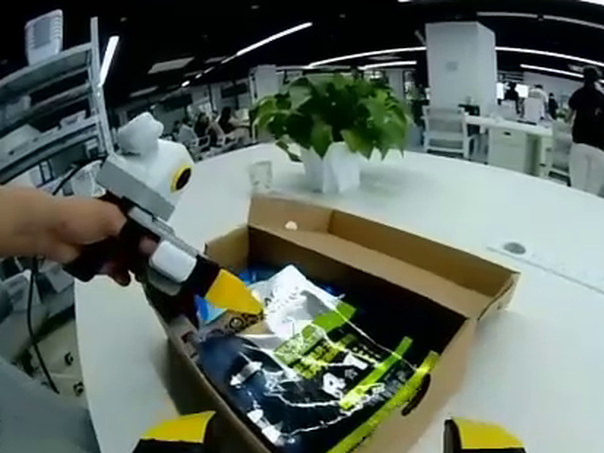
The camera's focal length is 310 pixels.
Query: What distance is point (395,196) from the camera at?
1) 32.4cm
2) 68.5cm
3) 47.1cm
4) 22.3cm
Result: 2
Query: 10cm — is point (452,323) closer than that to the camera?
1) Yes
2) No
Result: 2
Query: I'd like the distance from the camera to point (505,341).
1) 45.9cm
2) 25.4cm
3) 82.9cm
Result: 2
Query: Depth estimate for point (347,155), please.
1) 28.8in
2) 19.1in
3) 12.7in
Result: 1
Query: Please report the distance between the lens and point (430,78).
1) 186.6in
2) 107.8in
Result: 1
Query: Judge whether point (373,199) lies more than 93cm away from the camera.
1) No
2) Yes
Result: 1
